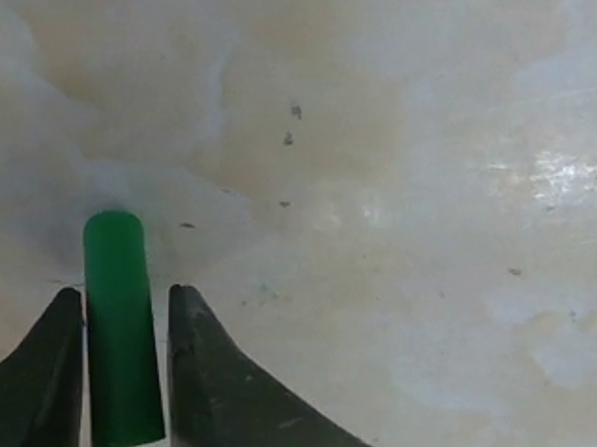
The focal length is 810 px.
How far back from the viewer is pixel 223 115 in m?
0.136

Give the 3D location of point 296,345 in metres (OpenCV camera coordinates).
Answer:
(-0.001, 0.024, 0.164)

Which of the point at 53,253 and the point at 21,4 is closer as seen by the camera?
the point at 21,4

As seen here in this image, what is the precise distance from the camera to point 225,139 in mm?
138

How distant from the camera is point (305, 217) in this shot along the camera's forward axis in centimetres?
14.8

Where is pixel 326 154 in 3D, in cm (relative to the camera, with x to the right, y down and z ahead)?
(0.4, -1.2, 14.1)

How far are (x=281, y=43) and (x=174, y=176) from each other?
0.030 m

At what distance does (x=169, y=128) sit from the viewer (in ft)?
0.449

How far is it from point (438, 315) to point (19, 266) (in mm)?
80

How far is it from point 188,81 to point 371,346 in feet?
0.214

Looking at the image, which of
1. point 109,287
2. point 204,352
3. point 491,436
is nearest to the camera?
point 204,352

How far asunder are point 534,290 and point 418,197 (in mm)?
30

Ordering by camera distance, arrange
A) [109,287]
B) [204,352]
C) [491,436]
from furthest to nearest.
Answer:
[491,436], [109,287], [204,352]

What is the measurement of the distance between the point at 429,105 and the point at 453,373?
59 millimetres

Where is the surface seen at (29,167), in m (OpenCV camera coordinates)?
(-0.048, -0.010, 0.140)

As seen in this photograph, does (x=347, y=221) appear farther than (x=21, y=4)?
Yes

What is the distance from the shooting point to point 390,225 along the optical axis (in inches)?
5.88

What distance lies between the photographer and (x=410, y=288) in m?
0.157

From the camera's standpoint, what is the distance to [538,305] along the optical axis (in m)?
0.160

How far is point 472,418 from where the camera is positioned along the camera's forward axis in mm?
175

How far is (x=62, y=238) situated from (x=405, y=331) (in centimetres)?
6.8

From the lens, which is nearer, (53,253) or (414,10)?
(414,10)

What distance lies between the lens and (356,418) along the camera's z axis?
17.5 cm
